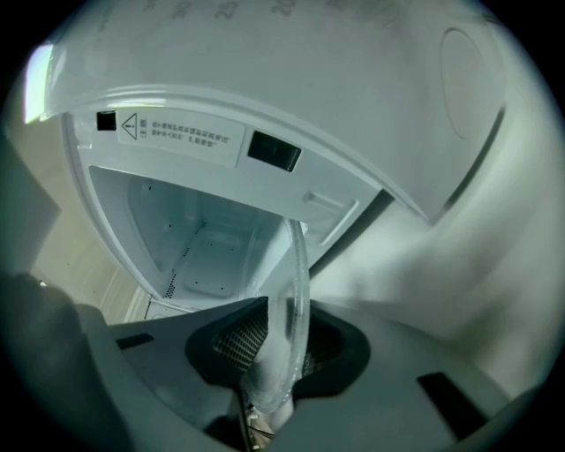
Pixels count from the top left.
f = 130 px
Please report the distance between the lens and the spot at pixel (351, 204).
roughly 0.079 m
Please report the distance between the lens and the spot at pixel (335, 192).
roughly 0.072 m
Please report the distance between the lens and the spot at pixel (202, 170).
roughly 0.061 m
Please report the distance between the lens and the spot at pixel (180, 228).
roughly 0.291 m
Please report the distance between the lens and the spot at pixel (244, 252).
roughly 0.401 m
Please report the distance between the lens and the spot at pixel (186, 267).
roughly 0.292 m
